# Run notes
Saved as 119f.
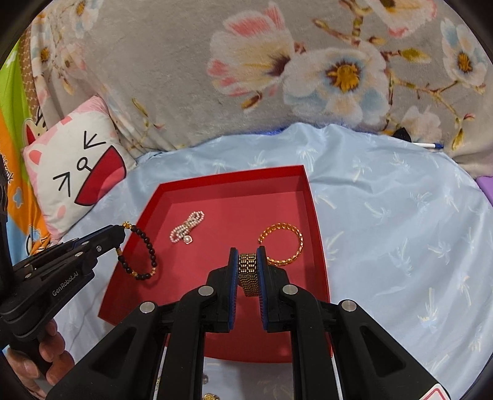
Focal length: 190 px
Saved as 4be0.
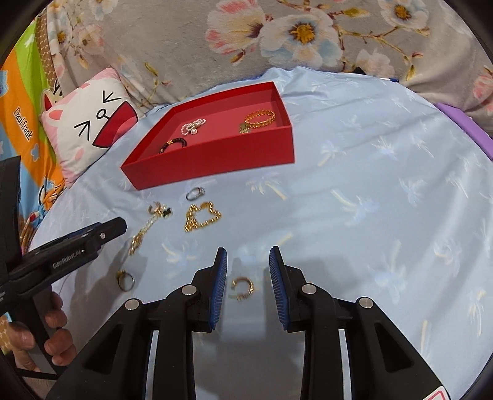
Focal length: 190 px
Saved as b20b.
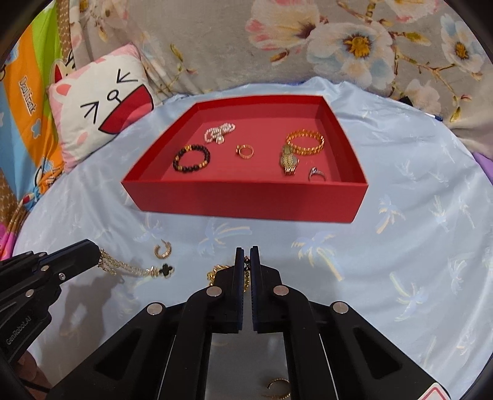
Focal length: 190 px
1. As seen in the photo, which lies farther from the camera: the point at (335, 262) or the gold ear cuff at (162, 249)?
gold ear cuff at (162, 249)
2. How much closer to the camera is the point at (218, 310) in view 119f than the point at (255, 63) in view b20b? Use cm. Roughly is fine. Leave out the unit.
33
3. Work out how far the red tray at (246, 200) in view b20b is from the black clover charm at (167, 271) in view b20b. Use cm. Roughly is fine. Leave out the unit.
10
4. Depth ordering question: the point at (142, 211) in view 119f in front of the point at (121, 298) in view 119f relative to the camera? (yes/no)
No.
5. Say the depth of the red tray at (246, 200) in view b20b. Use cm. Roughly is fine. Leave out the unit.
16
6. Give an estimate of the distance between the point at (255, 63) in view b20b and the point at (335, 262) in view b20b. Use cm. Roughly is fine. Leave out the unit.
49
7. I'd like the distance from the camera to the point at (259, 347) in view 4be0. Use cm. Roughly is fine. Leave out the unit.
10
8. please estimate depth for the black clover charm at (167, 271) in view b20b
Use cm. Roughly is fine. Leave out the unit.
15
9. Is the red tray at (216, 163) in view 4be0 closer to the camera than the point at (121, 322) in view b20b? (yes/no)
No.
